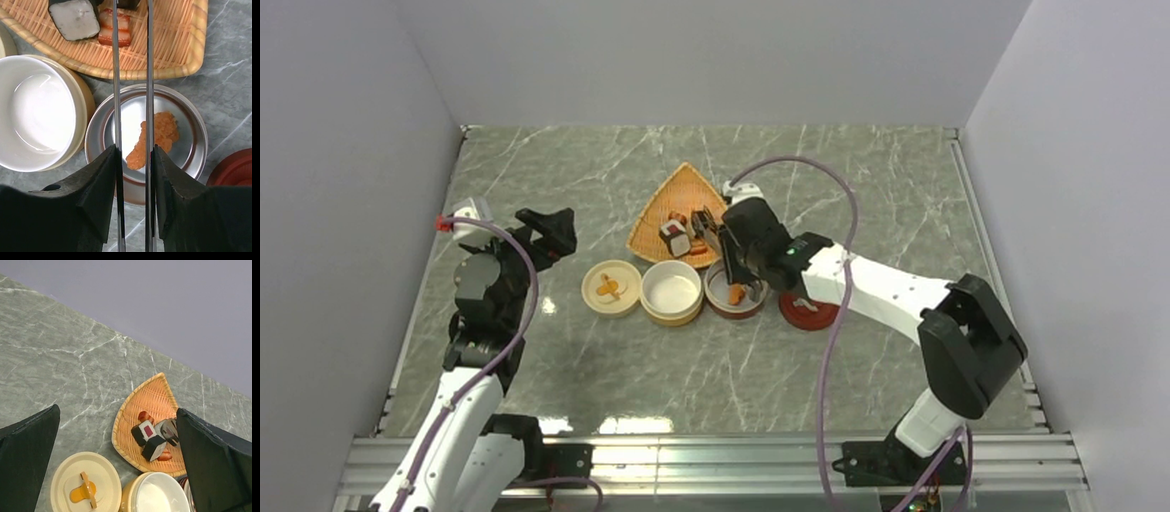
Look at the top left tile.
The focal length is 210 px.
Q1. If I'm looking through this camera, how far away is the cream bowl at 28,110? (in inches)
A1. Around 9.5 in

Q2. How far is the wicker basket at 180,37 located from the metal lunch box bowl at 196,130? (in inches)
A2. Around 3.7 in

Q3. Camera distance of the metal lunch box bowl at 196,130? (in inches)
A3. Around 8.1 in

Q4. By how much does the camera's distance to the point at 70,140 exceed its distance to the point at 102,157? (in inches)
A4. Around 2.9 in

